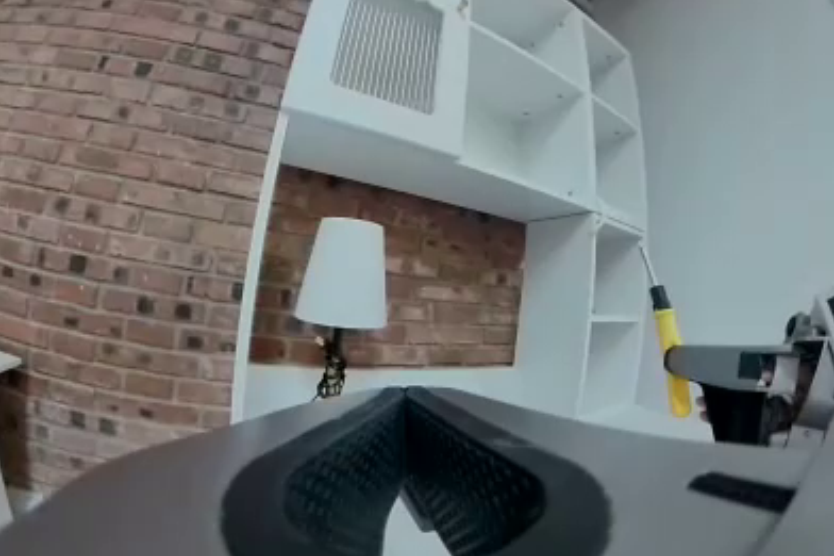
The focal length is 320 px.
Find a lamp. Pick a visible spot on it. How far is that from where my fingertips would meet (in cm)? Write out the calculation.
Where the fingertips would meet: pixel (423, 381), depth ≈ 11.0 cm
Lamp: pixel (341, 297), depth ≈ 48.5 cm
Ahead = object depth − fingertip depth = 48.5 − 11.0 = 37.5 cm
Right of the fingertips ≈ -10.0 cm
Down from the fingertips ≈ 4.4 cm
Distance = √(ahead² + right² + down²) = √(37.5² + (-10.0)² + 4.4²) = 39.1 cm
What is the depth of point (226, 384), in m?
0.630
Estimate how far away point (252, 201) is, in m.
0.689
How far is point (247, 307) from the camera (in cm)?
39.3
